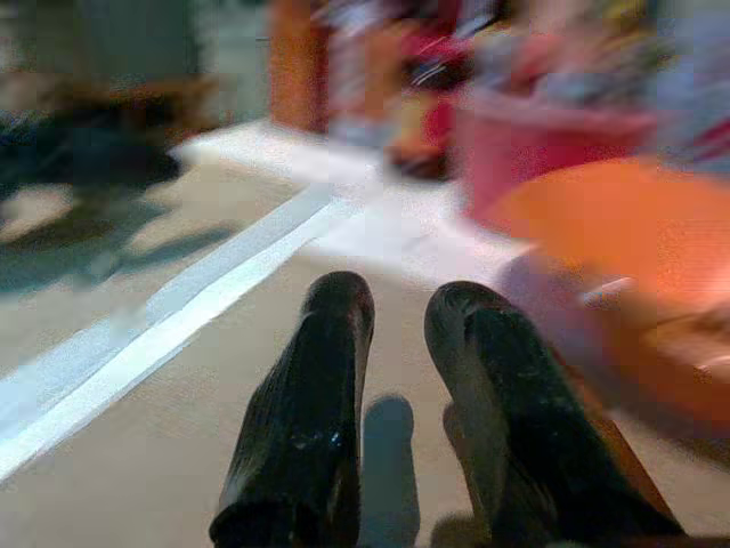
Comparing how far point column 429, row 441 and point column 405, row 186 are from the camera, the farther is point column 405, row 186.
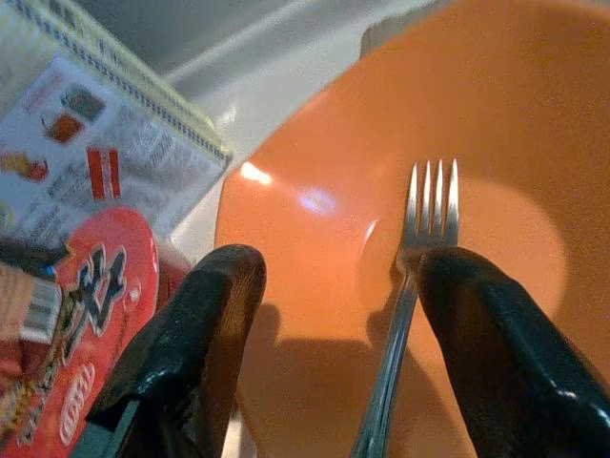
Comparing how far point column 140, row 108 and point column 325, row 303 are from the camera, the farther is point column 140, row 108.
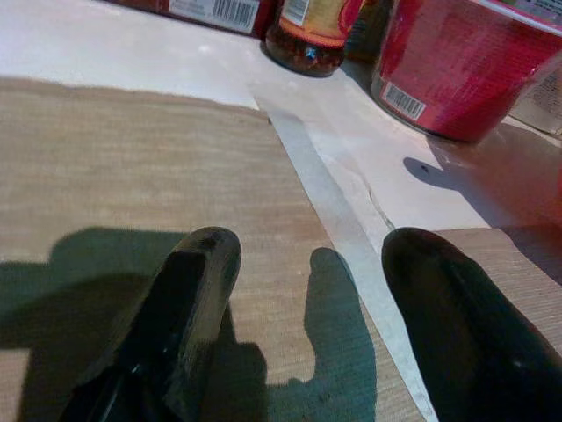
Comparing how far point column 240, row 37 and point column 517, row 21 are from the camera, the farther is point column 240, row 37.
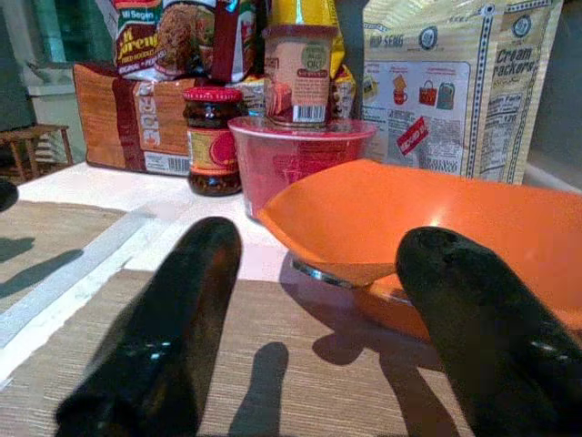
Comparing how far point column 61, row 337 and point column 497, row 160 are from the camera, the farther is point column 497, row 160.
